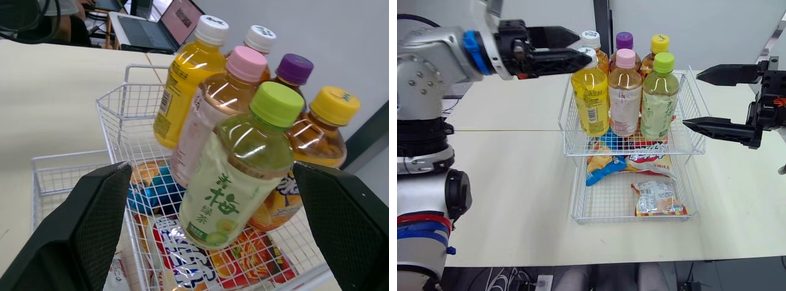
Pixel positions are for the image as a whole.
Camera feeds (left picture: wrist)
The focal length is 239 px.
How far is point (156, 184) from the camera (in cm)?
31.5
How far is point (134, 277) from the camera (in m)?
0.314
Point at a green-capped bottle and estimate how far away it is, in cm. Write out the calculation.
Pixel: (234, 182)
Edge pixels: (208, 138), (272, 189)
Span in the image = sqrt((272 - 208)^2 + (189 - 138)^2) = 82 px
Physical span: about 5.7 cm
Depth = focal length * physical span / span in the image = 239 * 5.7 / 82 = 16.6 cm
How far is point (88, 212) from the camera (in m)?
0.063
